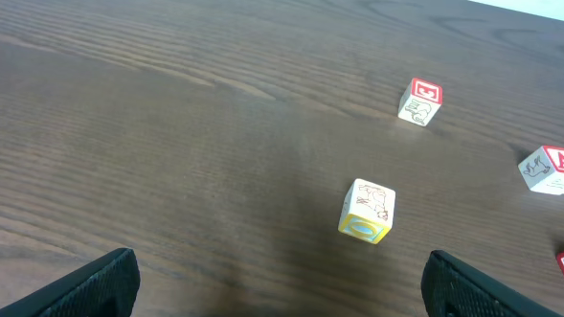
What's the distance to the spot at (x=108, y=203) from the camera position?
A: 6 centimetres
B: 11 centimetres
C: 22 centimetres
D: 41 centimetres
C: 22 centimetres

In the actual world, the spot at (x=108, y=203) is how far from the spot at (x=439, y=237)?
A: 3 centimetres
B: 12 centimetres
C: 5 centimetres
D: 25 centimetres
D: 25 centimetres

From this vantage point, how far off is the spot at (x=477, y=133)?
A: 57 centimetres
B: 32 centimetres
B: 32 centimetres

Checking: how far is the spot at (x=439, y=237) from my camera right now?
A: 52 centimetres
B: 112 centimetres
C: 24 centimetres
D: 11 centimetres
C: 24 centimetres

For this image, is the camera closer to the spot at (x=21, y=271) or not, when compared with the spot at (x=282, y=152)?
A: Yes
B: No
A: Yes

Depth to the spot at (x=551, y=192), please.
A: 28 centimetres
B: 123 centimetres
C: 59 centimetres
A: 28 centimetres

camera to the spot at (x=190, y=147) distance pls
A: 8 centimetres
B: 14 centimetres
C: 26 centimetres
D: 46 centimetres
C: 26 centimetres

